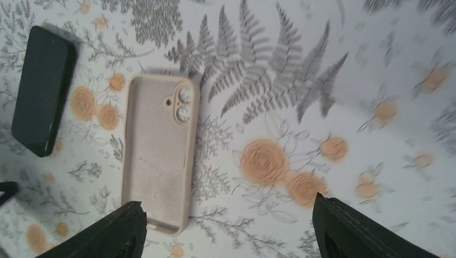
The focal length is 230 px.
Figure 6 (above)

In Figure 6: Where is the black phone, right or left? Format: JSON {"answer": "left"}
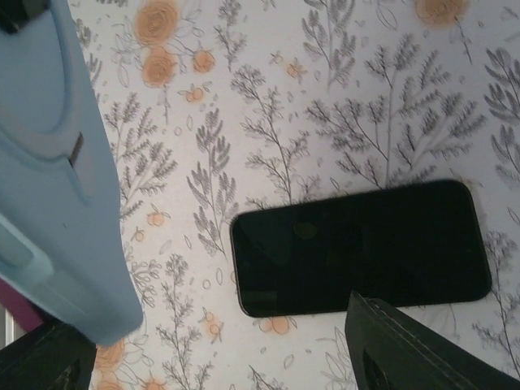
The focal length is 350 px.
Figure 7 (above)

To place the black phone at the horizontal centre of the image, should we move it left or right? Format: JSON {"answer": "left"}
